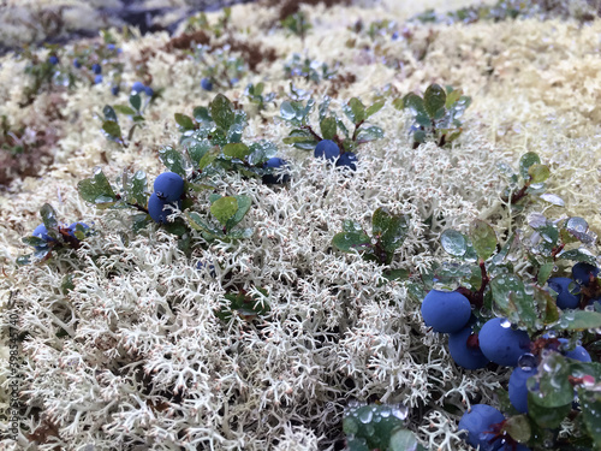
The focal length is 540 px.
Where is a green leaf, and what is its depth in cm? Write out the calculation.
Location: (513, 300)
Edge pixels: (497, 276), (533, 327)
Span in the image = sqrt((533 - 497)^2 + (327 - 276)^2) = 62 px
Physical span ≈ 1.1 cm
Depth = focal length * physical span / span in the image = 540 * 1.1 / 62 = 9.6 cm
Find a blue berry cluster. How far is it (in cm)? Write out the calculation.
Location: (166, 196)
Edge pixels: (155, 221), (174, 173)
Span in the image = sqrt((174 - 155)^2 + (221 - 173)^2) = 52 px
Physical span ≈ 1.2 cm
Depth = focal length * physical span / span in the image = 540 * 1.2 / 52 = 12.5 cm
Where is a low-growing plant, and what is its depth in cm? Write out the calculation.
Location: (435, 114)
Edge pixels: (412, 123), (470, 102)
Span in the image = sqrt((470 - 412)^2 + (123 - 102)^2) = 62 px
Physical span ≈ 1.9 cm
Depth = focal length * physical span / span in the image = 540 * 1.9 / 62 = 16.5 cm
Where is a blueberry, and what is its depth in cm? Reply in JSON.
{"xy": [503, 342], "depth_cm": 9.8}
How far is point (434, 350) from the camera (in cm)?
11.5
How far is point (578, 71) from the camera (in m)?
0.21
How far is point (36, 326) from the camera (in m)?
0.13
